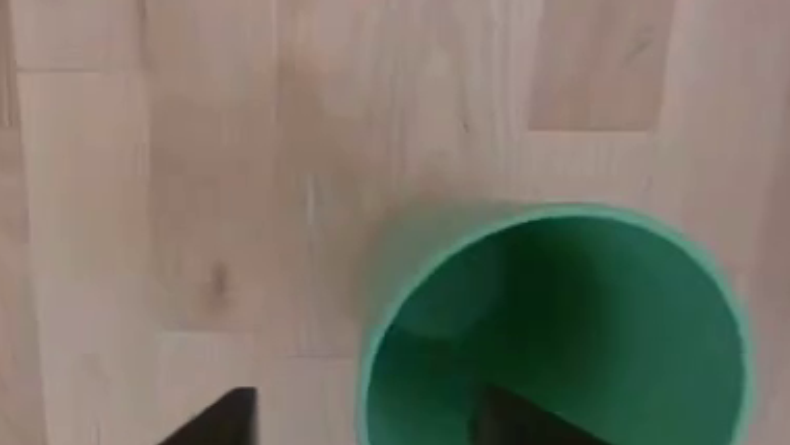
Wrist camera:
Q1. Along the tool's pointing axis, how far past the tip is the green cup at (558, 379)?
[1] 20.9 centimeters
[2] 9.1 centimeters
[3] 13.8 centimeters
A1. [2] 9.1 centimeters

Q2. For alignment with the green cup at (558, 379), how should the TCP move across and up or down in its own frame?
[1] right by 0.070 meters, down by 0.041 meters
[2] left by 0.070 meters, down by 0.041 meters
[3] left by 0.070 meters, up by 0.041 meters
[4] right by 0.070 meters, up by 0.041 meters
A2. [1] right by 0.070 meters, down by 0.041 meters

